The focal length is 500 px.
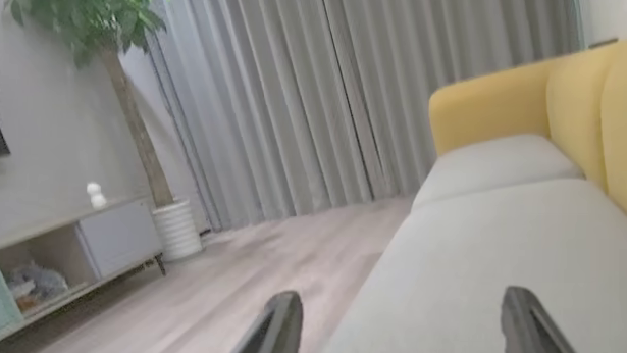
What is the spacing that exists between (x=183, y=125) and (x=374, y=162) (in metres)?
1.493

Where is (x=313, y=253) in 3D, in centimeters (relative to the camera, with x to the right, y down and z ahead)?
(-0.2, 40.5, 266.2)

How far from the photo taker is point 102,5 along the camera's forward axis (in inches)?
124.15

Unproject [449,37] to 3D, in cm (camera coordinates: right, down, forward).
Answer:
(88.4, -90.0, 335.6)

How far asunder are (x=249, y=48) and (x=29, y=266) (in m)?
2.026

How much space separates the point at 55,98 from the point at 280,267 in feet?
5.513

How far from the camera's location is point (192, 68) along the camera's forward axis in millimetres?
3992

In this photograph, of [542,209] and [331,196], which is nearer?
[542,209]

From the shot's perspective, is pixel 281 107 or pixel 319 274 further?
pixel 281 107

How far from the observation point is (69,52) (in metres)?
3.404

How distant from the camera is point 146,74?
401.2 centimetres

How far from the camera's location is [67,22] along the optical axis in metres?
3.182

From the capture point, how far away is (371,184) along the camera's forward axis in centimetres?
368.4

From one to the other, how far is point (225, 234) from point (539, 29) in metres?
2.595

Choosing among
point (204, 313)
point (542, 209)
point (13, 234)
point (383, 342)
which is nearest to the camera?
point (383, 342)

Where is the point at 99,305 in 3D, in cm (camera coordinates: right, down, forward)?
(-113.3, 69.3, 279.2)

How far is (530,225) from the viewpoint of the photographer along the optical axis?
3.154 ft

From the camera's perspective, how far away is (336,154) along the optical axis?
373.6cm

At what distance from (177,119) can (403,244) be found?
10.725 feet

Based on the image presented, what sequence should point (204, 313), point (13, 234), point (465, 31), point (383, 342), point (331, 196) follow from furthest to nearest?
1. point (331, 196)
2. point (465, 31)
3. point (13, 234)
4. point (204, 313)
5. point (383, 342)

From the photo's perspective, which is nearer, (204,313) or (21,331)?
(204,313)

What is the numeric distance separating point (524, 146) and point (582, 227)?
1227 mm

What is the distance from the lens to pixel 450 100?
8.651 feet
